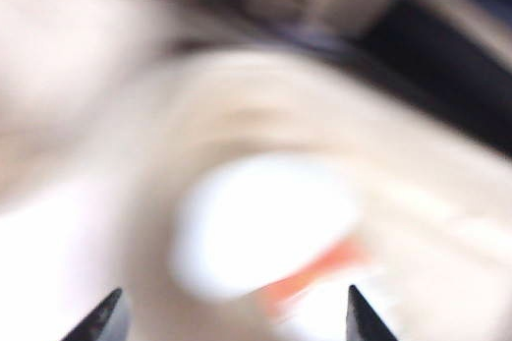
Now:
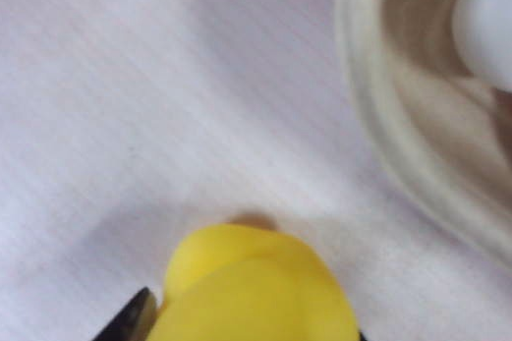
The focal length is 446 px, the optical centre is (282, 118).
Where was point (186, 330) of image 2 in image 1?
out of view
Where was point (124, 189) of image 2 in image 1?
out of view
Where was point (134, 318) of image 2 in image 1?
on the gripper
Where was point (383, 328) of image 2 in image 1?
out of view
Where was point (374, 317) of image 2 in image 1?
out of view
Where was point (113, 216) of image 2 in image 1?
out of view
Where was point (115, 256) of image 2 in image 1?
out of view
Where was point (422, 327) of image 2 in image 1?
out of view
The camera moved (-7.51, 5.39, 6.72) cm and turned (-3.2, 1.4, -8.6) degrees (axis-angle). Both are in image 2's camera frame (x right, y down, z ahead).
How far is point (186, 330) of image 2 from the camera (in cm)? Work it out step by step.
Match in image 1: out of view, so can't triangulate
Depth ≈ 7.3 cm
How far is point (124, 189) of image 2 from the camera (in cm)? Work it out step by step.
Match in image 1: out of view, so can't triangulate
Depth ≈ 11.0 cm
